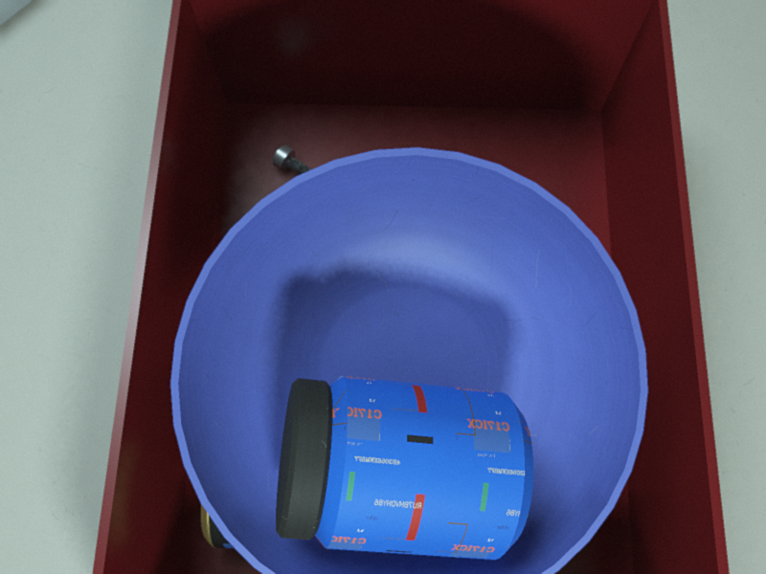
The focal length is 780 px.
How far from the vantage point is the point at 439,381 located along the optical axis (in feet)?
1.21

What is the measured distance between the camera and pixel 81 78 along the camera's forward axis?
1.754 feet

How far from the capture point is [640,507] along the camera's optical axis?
418 millimetres

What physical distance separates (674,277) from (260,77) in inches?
11.07

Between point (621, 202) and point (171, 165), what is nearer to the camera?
point (171, 165)

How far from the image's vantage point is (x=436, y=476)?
292mm

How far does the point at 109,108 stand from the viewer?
1.729 feet

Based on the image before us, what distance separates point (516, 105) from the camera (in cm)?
51.8

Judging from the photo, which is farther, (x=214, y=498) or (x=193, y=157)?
(x=193, y=157)

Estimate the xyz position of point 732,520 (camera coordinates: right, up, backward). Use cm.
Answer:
(19.7, -13.2, -43.7)

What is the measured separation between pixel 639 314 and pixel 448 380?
12.9cm

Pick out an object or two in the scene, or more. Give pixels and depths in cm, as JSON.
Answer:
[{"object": "bolt", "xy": [288, 161], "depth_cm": 49.8}, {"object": "bowl", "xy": [416, 312], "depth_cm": 36.6}]

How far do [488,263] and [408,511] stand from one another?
4.86 inches

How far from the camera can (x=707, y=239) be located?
0.49m

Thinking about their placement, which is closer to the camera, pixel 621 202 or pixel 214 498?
pixel 214 498

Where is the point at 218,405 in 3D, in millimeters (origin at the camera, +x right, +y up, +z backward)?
(-72, -52, -339)

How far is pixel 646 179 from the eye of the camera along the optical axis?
0.42m

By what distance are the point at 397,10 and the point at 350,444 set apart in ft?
0.84
